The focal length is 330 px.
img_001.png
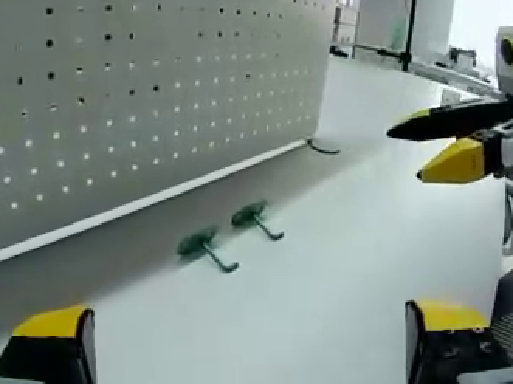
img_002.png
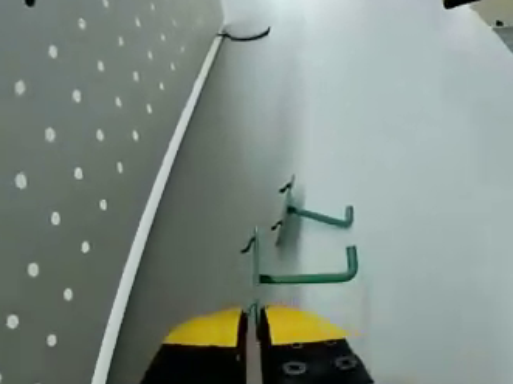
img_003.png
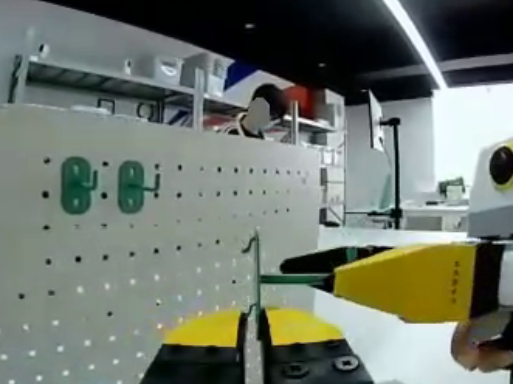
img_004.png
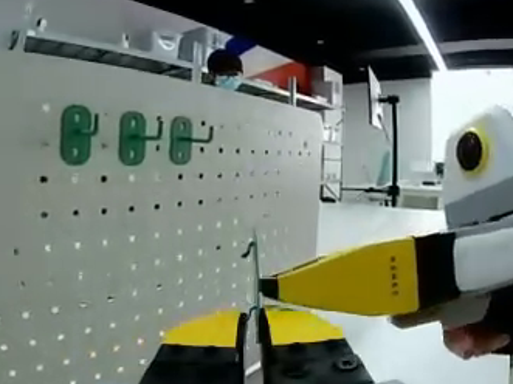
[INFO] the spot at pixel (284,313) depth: 104 millimetres
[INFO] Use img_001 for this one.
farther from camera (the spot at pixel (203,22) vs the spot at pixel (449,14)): The spot at pixel (449,14)
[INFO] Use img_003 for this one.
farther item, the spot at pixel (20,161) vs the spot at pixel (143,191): The spot at pixel (143,191)
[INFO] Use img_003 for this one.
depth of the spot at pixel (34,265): 202 millimetres
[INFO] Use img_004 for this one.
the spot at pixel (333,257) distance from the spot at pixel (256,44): 4383 millimetres
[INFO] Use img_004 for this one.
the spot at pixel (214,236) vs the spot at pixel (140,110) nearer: The spot at pixel (140,110)
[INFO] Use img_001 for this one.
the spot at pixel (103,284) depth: 243 millimetres
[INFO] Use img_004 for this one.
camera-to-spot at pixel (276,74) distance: 4257 millimetres
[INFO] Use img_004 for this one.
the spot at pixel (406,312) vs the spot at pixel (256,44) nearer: The spot at pixel (406,312)
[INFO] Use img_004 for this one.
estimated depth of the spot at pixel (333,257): 112 millimetres
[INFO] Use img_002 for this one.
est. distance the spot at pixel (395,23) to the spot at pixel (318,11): 102 millimetres
